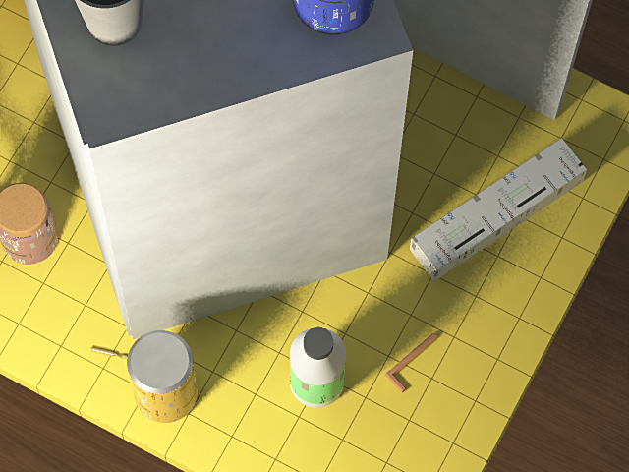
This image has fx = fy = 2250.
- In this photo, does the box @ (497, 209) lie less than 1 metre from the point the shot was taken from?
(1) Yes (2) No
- 2
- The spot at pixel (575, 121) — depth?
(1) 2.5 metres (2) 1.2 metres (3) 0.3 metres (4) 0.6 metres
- 1
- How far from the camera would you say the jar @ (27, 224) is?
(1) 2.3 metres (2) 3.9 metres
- 1
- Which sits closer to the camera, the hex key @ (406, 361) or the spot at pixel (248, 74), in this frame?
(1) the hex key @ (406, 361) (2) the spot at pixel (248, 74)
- 2
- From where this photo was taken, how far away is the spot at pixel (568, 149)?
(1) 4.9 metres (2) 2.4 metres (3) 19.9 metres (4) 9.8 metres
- 2
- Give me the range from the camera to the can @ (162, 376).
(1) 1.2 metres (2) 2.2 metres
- 2
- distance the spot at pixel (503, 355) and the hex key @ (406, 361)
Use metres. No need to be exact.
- 0.1 metres.
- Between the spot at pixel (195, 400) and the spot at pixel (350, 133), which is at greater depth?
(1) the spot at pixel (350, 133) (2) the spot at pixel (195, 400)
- 2
